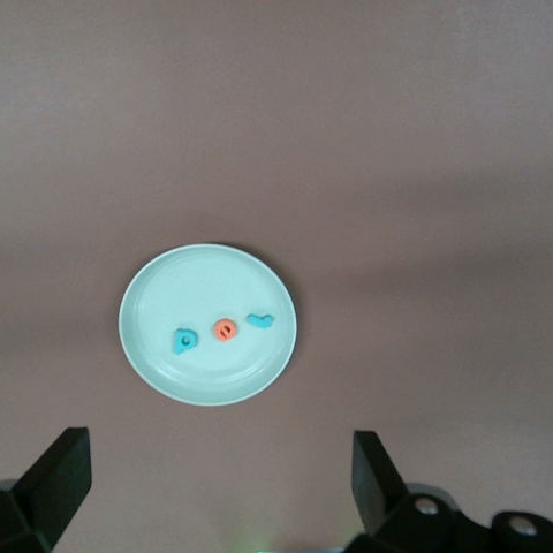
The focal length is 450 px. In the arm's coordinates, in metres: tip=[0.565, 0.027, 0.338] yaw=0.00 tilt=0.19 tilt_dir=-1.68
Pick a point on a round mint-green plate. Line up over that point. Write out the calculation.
Round mint-green plate: pixel (199, 285)
Spot straight below the gripper: (248, 238)
Gap right in the picture ≈ -0.055 m
Gap up in the picture ≈ -0.053 m
Picture right, in the arm's axes = (cos(yaw), sin(yaw)) = (cos(0.00), sin(0.00)) = (1.000, 0.000)
Picture up, in the arm's axes = (-sin(yaw), cos(yaw)) = (0.000, 1.000)
Move = gap right × picture right + gap up × picture up = -0.055 × (1.000, 0.000) + (-0.053) × (0.000, 1.000) = (-0.055, -0.053) m
Goal = tip + move = (0.565, 0.027) + (-0.055, -0.053) = (0.510, -0.026) m
Distance to move = √((-0.055)² + (-0.053)²) = 0.076 m
Lined up before moving (within 0.02 m)? 0.076 ≥ 0.02, so no
